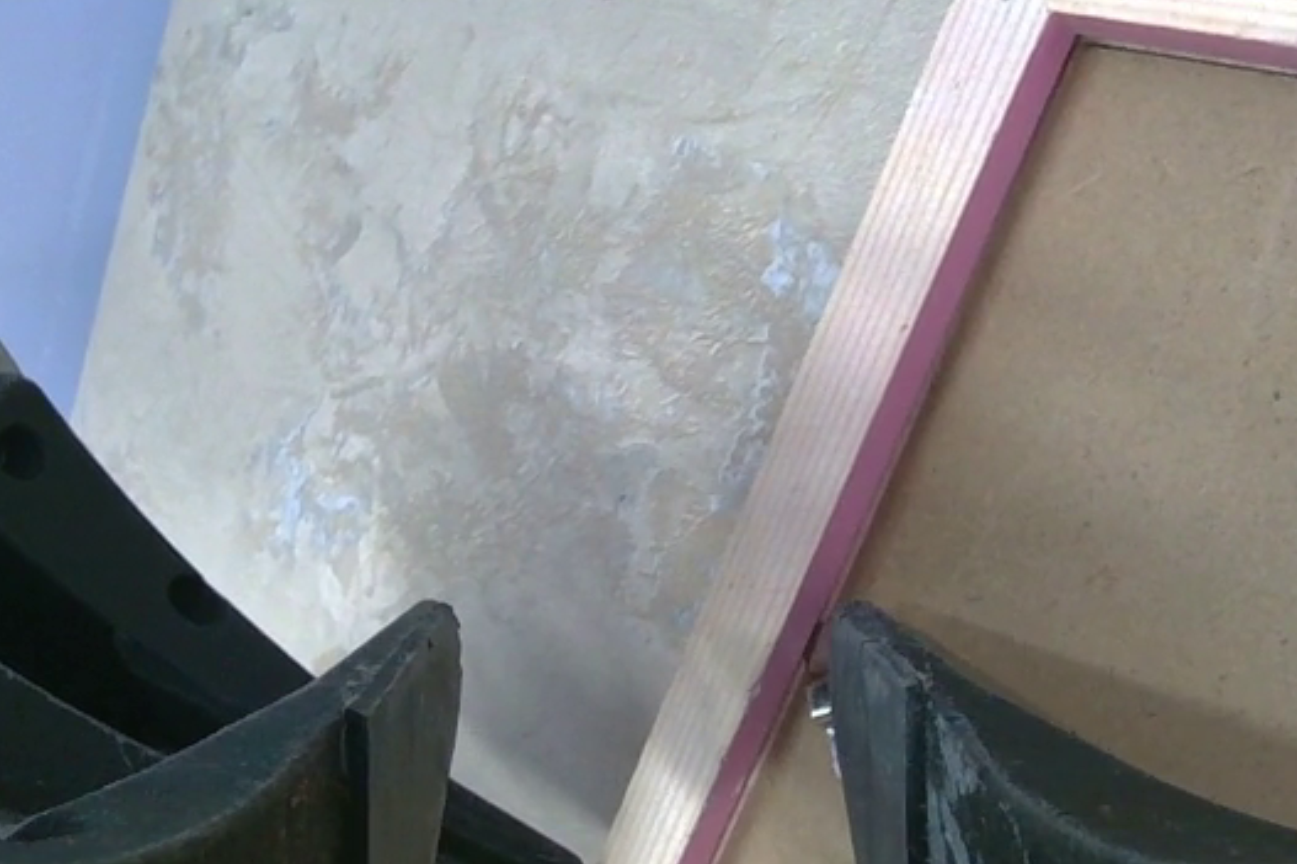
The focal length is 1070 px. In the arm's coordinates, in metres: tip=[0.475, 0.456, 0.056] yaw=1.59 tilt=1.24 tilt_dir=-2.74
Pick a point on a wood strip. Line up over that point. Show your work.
Wood strip: at (761, 611)
Where the gripper would land: (731, 628)
Offset right in the image ≈ 0.006 m
Offset up in the image ≈ 0.003 m
Image right, in the arm's axes = (cos(yaw), sin(yaw)) = (cos(1.59), sin(1.59)) = (-0.019, 1.000)
Image up, in the arm's axes = (-sin(yaw), cos(yaw)) = (-1.000, -0.019)
Move = offset right * image right + offset up * image up = 0.006 * (-0.019, 1.000) + 0.003 * (-1.000, -0.019) = (-0.003, 0.006) m
New position = tip + move = (0.475, 0.456) + (-0.003, 0.006) = (0.472, 0.462) m
Distance to move = sqrt((-0.003)^2 + 0.006^2) = 0.007 m
Lined up to begin with (within 0.02 m)? 0.007 < 0.02, so yes
